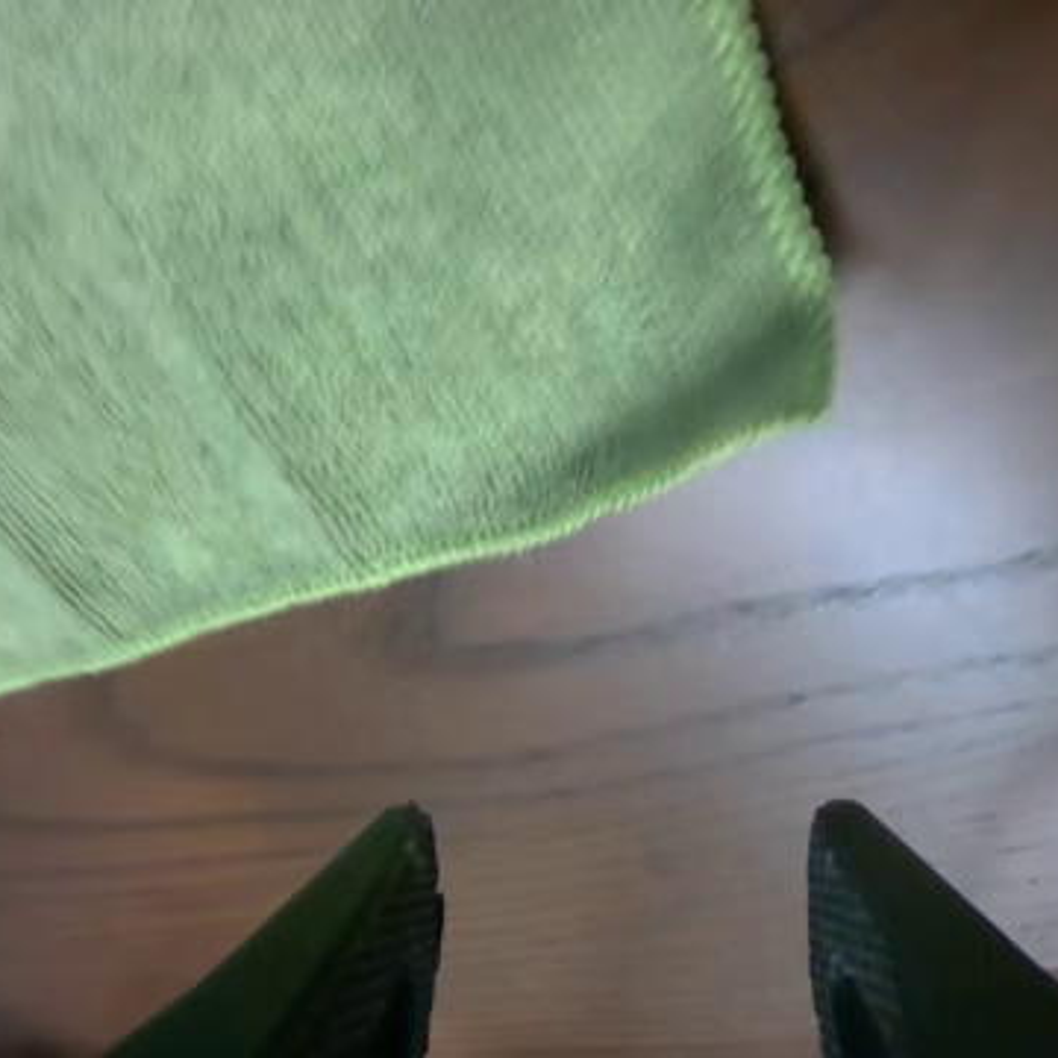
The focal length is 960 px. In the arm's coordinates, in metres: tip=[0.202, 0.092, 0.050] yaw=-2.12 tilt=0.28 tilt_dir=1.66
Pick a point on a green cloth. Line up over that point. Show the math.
Green cloth: at (218, 304)
Going straight down, the gripper lands at: (708, 522)
Error right in the image ≈ -0.076 m
Error up in the image ≈ 0.028 m
Image right, in the arm's axes = (cos(yaw), sin(yaw)) = (cos(-2.12), sin(-2.12)) = (-0.522, -0.853)
Image up, in the arm's axes = (-sin(yaw), cos(yaw)) = (0.853, -0.522)
Move = error right × image right + error up × image up = -0.076 × (-0.522, -0.853) + 0.028 × (0.853, -0.522) = (0.064, 0.050) m
Goal = tip + move = (0.202, 0.092) + (0.064, 0.050) = (0.266, 0.142) m
Distance to move = √(0.064² + 0.050²) = 0.081 m
Lined up already (within 0.02 m)? 0.081 ≥ 0.02, so no
